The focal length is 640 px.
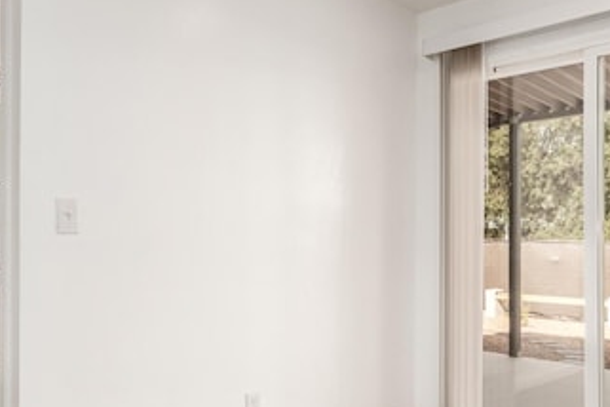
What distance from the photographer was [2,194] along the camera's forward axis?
2.29 m

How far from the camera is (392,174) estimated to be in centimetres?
389

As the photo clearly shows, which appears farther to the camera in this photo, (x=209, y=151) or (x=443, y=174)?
(x=443, y=174)

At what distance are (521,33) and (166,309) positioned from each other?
239 centimetres

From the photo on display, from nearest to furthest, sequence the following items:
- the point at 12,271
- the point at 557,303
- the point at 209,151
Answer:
1. the point at 12,271
2. the point at 209,151
3. the point at 557,303

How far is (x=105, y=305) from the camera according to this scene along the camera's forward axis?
2448 millimetres

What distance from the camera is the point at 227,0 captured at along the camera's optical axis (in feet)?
9.73

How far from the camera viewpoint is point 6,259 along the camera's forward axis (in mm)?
2273

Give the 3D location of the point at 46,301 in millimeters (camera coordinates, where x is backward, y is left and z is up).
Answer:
(-2270, 945, -357)

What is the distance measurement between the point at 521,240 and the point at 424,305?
0.70 m

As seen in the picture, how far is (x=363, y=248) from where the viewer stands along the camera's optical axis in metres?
3.68

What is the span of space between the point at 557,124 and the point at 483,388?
153 centimetres

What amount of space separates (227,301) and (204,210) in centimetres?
44

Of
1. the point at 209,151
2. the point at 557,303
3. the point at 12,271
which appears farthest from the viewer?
the point at 557,303

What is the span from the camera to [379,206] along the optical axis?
149 inches

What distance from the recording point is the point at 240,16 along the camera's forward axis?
303 centimetres

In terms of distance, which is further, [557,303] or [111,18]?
[557,303]

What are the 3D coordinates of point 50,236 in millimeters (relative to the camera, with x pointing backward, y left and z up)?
(-2289, 934, -122)

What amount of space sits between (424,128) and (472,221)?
2.21 feet

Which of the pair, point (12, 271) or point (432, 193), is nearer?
point (12, 271)

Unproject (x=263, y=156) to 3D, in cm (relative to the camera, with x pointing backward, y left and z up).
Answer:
(-311, 21, 22)

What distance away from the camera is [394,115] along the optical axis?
154 inches

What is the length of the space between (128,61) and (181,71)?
268 millimetres
